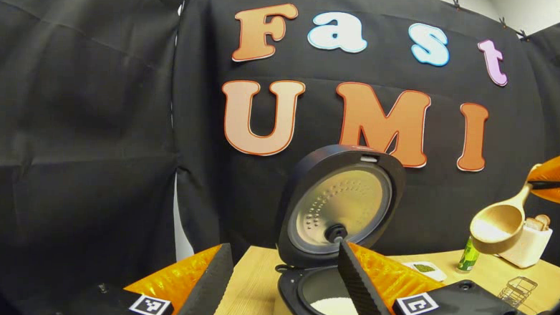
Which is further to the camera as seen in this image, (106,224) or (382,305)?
(106,224)

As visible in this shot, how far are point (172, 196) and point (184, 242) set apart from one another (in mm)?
252

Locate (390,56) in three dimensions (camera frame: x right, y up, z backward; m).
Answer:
(0.427, 0.438, -0.726)

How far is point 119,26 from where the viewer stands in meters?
0.499

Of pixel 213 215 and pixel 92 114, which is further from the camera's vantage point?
pixel 213 215

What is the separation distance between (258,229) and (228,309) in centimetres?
49.2

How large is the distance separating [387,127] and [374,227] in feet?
1.536

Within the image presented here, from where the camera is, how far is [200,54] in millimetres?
867

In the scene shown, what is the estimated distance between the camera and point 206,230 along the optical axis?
943 millimetres

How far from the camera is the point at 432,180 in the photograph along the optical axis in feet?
2.337

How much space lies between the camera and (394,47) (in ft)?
2.370

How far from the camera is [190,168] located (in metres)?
0.906

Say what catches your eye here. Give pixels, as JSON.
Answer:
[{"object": "wooden spoon", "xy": [499, 223]}, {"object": "rice cooker", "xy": [328, 289]}]

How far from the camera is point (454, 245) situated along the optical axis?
69.7 centimetres

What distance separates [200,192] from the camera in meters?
0.931

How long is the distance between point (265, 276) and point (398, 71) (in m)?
0.910

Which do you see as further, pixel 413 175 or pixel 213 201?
pixel 213 201

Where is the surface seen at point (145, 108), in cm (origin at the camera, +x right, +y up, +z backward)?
(-49.0, 19.7, -71.0)
